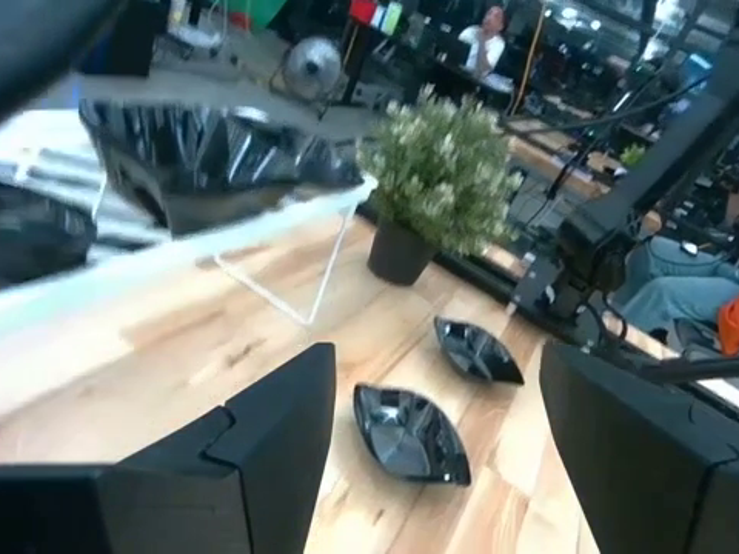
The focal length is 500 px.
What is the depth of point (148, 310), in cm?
41.4
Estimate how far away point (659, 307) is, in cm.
195.3
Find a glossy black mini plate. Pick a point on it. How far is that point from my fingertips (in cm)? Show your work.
Where the fingertips would meet: pixel (442, 369), depth ≈ 11.0 cm
Glossy black mini plate: pixel (408, 431), depth ≈ 38.3 cm
Ahead = object depth - fingertip depth = 38.3 - 11.0 = 27.3 cm
Right of the fingertips ≈ 0.0 cm
Down from the fingertips ≈ 9.6 cm
Total distance = √(ahead² + right² + down²) = √(27.3² + 0.0² + 9.6²) = 28.9 cm
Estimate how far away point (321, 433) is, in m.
0.09
